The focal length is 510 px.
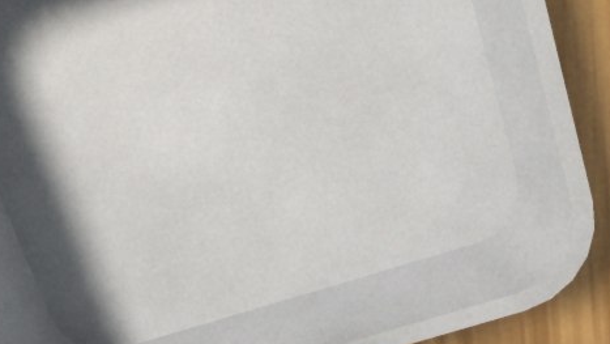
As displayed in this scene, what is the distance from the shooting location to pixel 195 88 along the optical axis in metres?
0.201

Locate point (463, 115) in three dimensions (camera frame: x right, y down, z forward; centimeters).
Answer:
(6.3, -2.2, 19.7)

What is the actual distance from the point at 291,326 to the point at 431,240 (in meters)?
0.066

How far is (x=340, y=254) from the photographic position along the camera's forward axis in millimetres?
210

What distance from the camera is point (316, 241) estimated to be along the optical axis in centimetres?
21.0

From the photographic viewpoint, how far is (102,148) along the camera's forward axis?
8.17 inches

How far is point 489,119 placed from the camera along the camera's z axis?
7.73 inches

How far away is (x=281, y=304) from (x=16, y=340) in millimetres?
100

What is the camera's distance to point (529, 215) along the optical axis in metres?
0.188

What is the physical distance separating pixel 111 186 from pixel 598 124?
198 millimetres

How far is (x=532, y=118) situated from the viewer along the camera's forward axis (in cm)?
16.3

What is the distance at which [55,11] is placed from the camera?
0.198 meters

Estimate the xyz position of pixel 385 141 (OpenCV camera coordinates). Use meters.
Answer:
(0.032, -0.012, 0.200)
